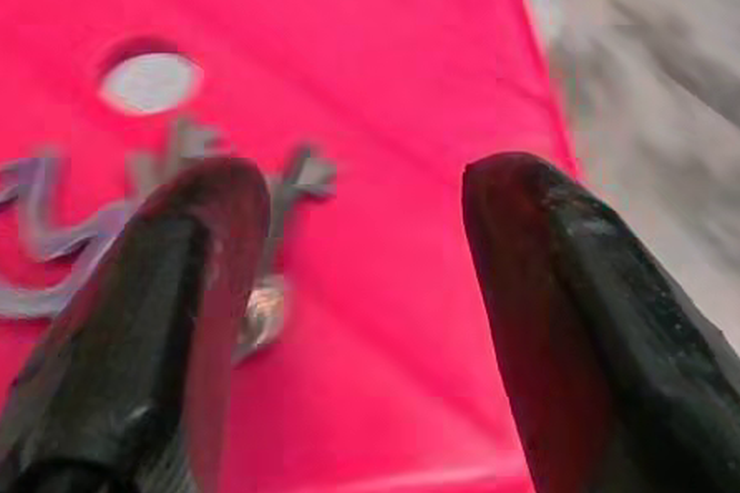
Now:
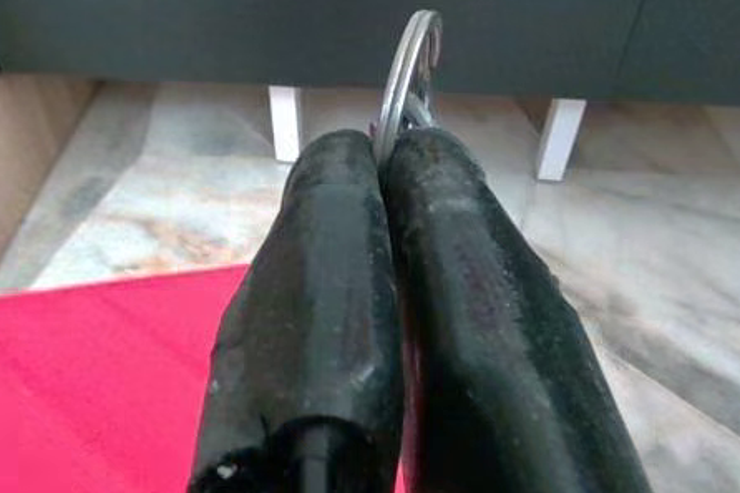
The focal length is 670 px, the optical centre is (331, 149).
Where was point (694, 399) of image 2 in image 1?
[739, 120]
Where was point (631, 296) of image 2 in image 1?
[690, 19]
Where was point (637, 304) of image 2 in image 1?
[696, 27]
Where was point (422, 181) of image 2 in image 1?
on the gripper
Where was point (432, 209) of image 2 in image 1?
on the gripper
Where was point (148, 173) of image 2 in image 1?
out of view
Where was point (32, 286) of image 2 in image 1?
out of view
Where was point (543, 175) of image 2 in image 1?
out of view
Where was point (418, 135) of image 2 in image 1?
on the gripper
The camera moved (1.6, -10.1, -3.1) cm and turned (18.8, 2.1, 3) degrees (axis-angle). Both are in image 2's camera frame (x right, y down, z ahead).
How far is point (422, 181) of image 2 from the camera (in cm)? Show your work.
Same point in image 1: it moves with the camera, so can't triangulate
Depth by eye ≈ 7.7 cm
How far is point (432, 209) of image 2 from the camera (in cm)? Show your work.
Same point in image 1: it moves with the camera, so can't triangulate
Depth by eye ≈ 7.0 cm
